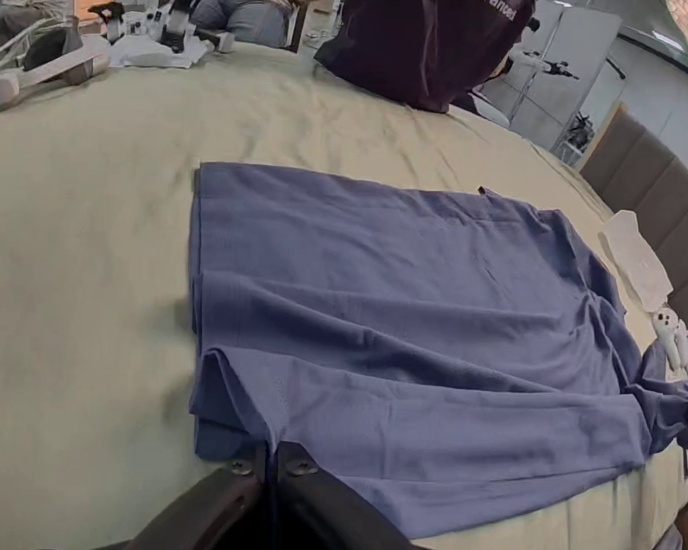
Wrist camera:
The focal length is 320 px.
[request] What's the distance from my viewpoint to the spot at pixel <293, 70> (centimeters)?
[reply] About 60.1 centimeters from the camera.
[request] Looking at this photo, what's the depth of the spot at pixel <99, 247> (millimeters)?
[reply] The spot at pixel <99, 247> sits about 173 millimeters away.
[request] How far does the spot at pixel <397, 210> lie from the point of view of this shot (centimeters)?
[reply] The camera is 31.5 centimeters from the spot at pixel <397, 210>.
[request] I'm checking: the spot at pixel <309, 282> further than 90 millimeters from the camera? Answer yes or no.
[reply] Yes.
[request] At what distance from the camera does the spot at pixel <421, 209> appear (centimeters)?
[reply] Close to 33.0 centimeters.
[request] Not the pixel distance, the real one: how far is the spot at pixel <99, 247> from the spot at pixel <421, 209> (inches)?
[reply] My estimate is 11.5 inches.
